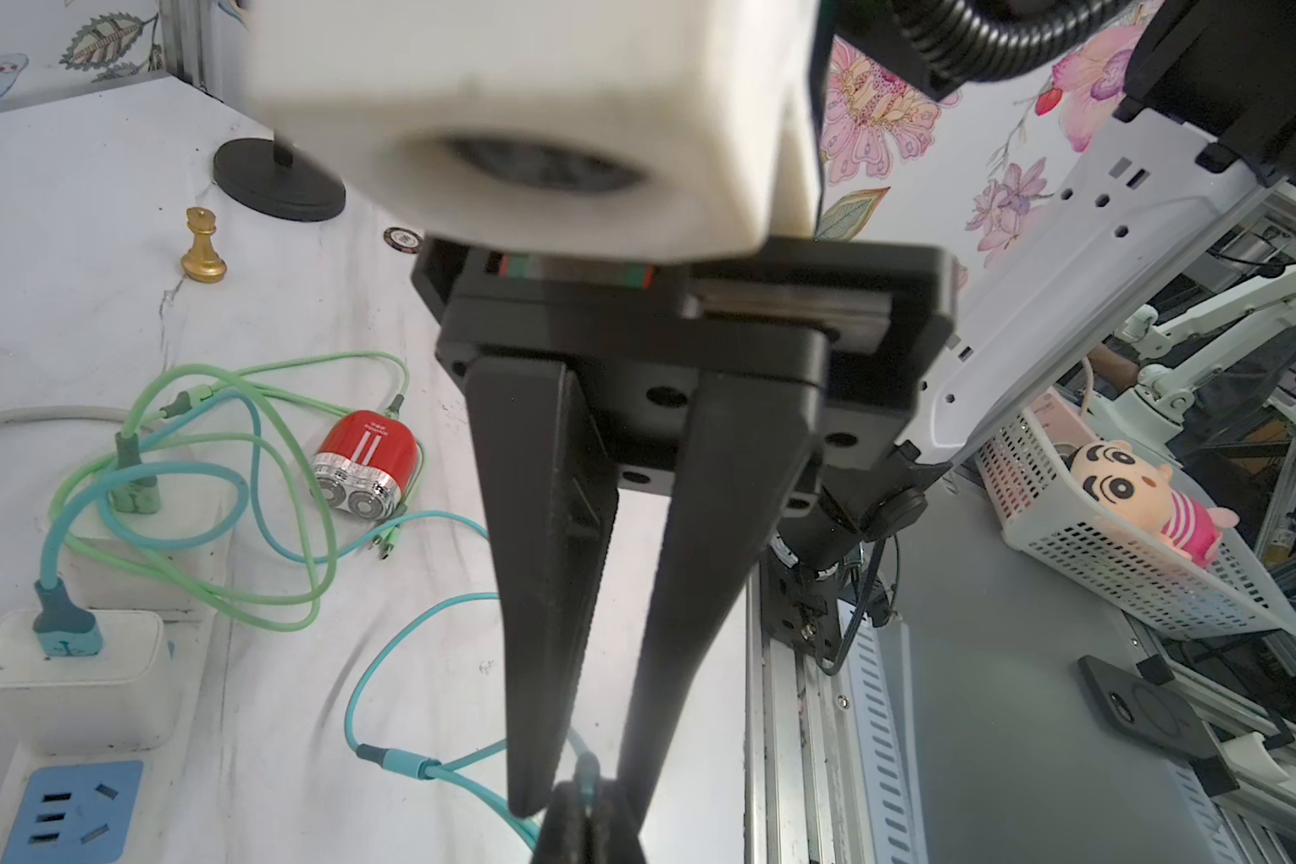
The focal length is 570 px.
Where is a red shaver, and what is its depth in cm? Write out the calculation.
Location: (363, 470)
Edge pixels: (341, 511), (393, 415)
Size in the image = √((393 - 341)² + (511 - 415)²) = 109 px
Physical size ≈ 7.0 cm
Depth = focal length · physical size / size in the image = 570 · 7.0 / 109 = 36.6 cm
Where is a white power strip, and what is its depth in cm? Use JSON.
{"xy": [68, 844], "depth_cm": 20.2}
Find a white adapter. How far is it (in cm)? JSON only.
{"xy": [77, 667], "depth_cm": 18.6}
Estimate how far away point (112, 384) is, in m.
0.351
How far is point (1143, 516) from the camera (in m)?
0.601
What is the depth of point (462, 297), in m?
0.102
